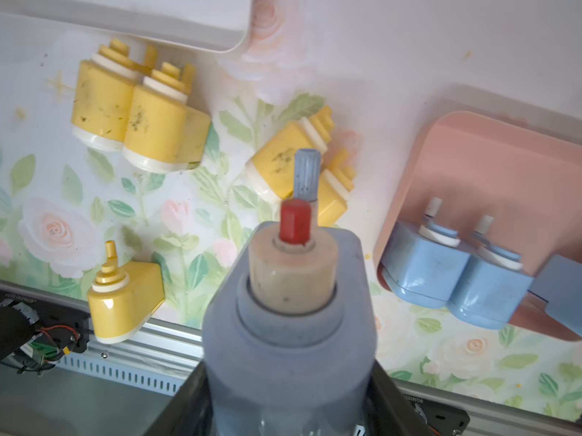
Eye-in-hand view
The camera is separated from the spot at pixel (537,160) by 28 centimeters.
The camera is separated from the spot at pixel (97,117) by 21 centimeters.
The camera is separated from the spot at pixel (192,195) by 31 centimeters.
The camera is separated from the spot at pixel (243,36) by 25 centimeters.
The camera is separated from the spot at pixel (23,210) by 32 centimeters.
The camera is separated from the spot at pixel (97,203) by 31 centimeters.
